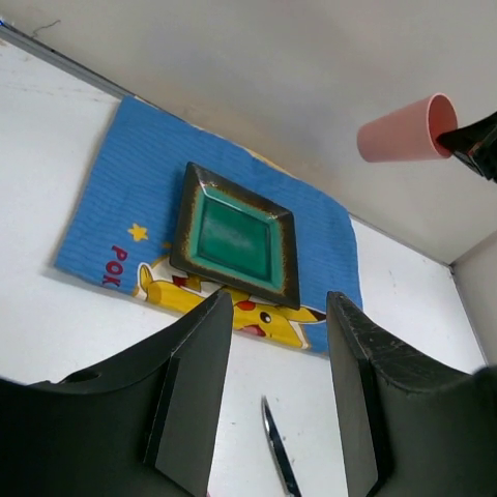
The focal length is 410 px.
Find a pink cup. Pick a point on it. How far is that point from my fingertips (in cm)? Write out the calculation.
Where the fingertips would meet: at (276, 298), depth ≈ 14.9 cm
Pink cup: at (404, 135), depth ≈ 53.8 cm
Forward = object depth - fingertip depth = 53.8 - 14.9 = 38.9 cm
Right of the fingertips ≈ 15.4 cm
Down from the fingertips ≈ -17.5 cm
Distance = √(forward² + right² + down²) = √(38.9² + 15.4² + (-17.5)²) = 45.3 cm
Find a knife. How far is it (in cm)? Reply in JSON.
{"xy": [280, 452], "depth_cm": 46.8}
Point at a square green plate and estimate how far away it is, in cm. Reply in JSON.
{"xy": [235, 240], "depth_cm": 61.5}
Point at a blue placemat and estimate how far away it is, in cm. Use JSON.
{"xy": [116, 247], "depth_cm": 48.7}
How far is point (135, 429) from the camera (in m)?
0.060
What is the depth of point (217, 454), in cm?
42.8
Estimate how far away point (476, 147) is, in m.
0.493
